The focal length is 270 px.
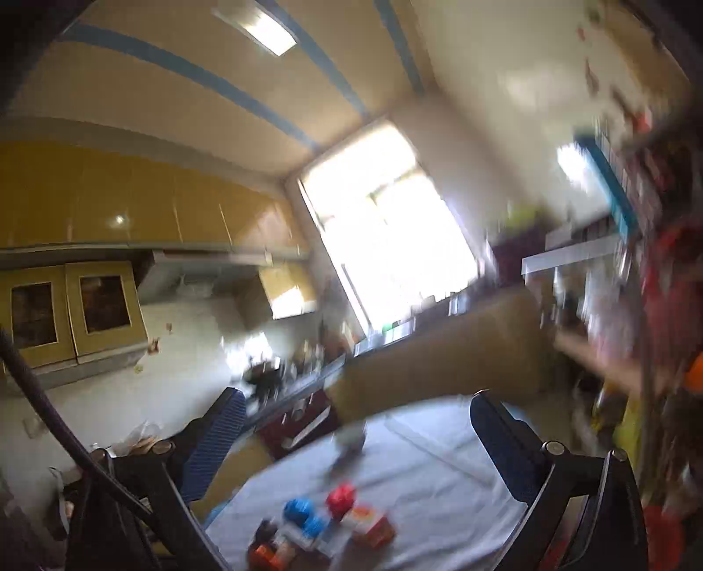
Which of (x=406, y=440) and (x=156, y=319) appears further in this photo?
(x=156, y=319)

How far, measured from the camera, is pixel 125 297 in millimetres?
896

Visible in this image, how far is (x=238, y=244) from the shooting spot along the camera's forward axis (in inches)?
64.81

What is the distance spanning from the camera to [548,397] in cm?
135.9

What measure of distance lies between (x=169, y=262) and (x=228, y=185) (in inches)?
40.51

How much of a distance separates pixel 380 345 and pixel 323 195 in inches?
64.62

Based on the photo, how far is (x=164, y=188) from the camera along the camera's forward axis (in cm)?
118.6

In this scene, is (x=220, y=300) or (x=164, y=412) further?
(x=220, y=300)

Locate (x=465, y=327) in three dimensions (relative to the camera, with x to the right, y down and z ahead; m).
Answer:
(0.680, 0.106, 1.584)

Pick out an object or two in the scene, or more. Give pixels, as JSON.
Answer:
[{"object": "window", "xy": [387, 246]}]

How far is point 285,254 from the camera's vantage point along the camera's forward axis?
7.075ft

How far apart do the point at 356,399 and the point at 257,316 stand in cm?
94.0

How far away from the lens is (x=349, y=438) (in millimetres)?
748

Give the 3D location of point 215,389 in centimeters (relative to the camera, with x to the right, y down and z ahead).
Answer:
(-89.3, 51.1, 151.3)

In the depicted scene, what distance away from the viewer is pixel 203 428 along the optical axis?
7.9cm

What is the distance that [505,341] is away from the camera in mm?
1480

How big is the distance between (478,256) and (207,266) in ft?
6.546

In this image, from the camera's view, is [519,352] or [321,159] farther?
[321,159]
